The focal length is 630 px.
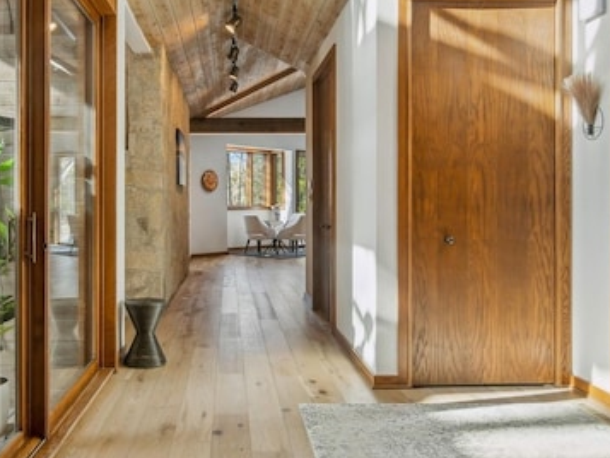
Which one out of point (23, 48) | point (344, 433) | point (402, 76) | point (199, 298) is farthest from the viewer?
point (199, 298)

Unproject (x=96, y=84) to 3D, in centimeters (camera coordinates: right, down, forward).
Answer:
(-126, -88, 368)

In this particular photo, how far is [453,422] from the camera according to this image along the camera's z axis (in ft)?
10.3

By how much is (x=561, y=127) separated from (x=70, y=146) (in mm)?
2680

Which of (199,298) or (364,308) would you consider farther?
(199,298)

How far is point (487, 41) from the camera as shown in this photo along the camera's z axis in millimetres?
3619

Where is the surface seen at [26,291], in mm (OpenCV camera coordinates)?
(-1141, 257, 2495)

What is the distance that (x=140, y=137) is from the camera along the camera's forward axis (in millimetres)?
5621

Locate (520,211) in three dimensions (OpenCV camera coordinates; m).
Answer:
(1.20, -0.11, 3.69)

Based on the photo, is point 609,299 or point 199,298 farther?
point 199,298

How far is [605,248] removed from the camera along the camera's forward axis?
343 cm

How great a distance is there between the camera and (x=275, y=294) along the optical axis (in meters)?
7.19

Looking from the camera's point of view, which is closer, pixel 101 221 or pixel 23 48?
pixel 23 48

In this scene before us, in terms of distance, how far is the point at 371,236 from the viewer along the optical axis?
3.70 metres

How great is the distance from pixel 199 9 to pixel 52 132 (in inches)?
121

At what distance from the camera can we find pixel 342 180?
4653 millimetres

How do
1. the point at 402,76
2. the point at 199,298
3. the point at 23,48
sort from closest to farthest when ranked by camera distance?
the point at 23,48, the point at 402,76, the point at 199,298

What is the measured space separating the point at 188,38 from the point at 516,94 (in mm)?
3518

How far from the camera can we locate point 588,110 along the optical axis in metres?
3.45

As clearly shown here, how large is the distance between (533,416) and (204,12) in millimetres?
4171

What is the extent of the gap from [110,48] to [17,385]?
2.19 m

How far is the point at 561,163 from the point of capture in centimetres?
369

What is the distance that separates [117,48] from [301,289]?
446 centimetres
